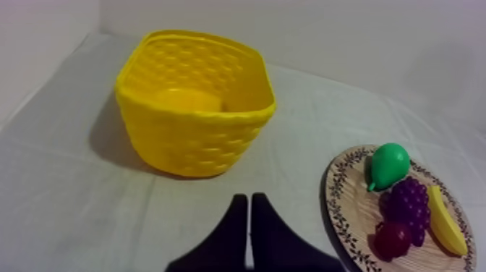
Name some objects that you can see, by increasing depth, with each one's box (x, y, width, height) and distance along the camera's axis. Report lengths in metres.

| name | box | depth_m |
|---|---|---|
| yellow plastic basket | [115, 30, 161, 147] | 0.300 |
| red apple | [374, 222, 38, 38] | 0.303 |
| yellow banana | [427, 186, 41, 69] | 0.340 |
| purple grape bunch | [387, 177, 43, 70] | 0.349 |
| patterned round plate | [325, 145, 151, 127] | 0.366 |
| green pear | [367, 143, 43, 48] | 0.405 |

